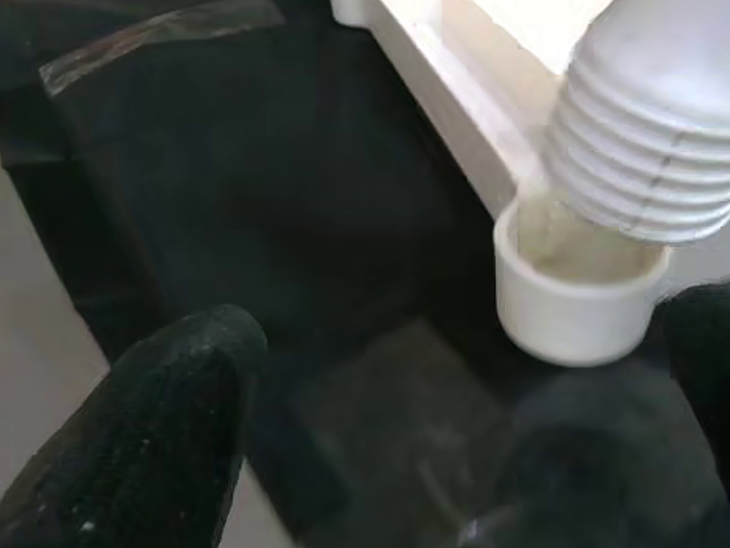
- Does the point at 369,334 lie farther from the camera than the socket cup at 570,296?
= Yep.
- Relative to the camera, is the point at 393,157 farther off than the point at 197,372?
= Yep.
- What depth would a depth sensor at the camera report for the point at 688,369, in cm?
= 9.4
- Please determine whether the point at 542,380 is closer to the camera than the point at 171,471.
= Nope.
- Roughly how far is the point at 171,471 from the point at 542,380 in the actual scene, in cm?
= 16.6
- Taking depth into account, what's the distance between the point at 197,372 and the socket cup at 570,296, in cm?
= 12.7
